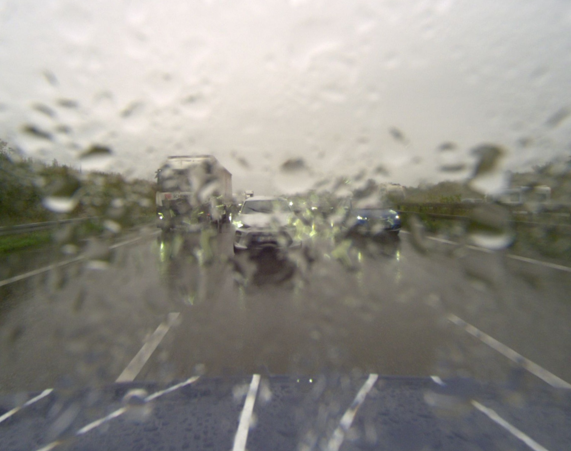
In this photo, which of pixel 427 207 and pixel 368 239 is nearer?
pixel 368 239

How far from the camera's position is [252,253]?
865 cm

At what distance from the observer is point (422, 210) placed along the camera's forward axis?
16847 millimetres

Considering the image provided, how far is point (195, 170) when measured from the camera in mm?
16500

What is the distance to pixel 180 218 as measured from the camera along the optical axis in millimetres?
16351

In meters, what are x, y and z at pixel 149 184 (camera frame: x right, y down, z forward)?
(-19.97, -5.93, 48.42)

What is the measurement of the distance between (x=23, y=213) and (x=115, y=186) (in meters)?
16.6

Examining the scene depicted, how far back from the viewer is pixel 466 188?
62.4 m

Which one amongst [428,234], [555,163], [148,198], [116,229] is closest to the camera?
[428,234]

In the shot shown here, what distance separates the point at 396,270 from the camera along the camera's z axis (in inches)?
314

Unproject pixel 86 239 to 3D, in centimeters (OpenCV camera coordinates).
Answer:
(-991, 66, 1641)

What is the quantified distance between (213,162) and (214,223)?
345 cm

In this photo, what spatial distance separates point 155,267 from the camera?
28.0 ft

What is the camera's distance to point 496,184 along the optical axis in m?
56.0

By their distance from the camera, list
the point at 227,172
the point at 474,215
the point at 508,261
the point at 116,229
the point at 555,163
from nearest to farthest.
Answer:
the point at 508,261 → the point at 474,215 → the point at 116,229 → the point at 227,172 → the point at 555,163

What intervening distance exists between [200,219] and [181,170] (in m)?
2.58

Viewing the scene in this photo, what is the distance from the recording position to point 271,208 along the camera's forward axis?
11.3m

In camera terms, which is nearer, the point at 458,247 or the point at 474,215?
the point at 458,247

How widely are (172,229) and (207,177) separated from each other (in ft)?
10.7

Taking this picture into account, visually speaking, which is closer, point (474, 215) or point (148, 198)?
point (474, 215)

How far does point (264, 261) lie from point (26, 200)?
58.4 ft

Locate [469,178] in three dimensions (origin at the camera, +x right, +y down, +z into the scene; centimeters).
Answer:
(3462, -922, 6912)

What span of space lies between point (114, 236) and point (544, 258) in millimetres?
19855
